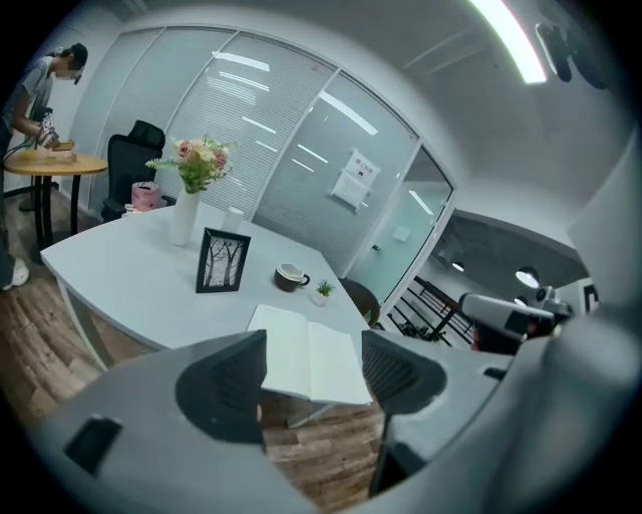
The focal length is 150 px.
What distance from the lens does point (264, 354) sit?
82mm

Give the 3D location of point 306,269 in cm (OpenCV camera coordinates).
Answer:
(-6.5, 6.4, 75.4)

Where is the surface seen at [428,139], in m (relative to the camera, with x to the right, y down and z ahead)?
(1.260, -1.360, 1.245)

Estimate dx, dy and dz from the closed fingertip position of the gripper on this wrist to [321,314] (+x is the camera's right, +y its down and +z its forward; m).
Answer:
(-0.001, 0.138, 0.368)

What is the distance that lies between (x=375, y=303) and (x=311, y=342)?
919 millimetres

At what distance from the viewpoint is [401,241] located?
2.121m

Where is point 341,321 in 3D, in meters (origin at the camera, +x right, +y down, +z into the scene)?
(0.076, 0.224, 0.493)

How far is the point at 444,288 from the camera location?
13.261 ft

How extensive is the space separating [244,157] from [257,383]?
137.1 centimetres

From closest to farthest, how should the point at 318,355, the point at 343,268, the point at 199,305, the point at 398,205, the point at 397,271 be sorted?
the point at 199,305 < the point at 318,355 < the point at 343,268 < the point at 397,271 < the point at 398,205

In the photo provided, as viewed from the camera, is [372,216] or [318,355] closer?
[318,355]

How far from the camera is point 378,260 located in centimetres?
240.6

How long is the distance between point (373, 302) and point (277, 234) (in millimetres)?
905

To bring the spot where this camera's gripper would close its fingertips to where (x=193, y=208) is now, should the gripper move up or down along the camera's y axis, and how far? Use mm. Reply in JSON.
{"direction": "up", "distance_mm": 198}

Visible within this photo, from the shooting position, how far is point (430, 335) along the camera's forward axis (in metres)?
1.470

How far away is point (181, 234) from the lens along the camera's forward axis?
0.365m

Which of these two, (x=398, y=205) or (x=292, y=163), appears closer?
(x=292, y=163)

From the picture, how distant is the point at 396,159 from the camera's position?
1264 millimetres

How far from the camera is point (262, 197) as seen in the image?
45.28 inches

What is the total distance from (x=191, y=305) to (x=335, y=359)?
346 mm

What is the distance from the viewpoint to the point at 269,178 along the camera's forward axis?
1.094 m

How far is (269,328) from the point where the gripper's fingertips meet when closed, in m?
0.270

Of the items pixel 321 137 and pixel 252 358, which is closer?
pixel 252 358

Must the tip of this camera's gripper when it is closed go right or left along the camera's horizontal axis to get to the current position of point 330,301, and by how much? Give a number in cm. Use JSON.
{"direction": "right", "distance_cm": 3.6}

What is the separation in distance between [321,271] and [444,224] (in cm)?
196.3

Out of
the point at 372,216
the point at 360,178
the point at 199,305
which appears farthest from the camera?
the point at 372,216

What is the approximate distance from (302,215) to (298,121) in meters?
0.790
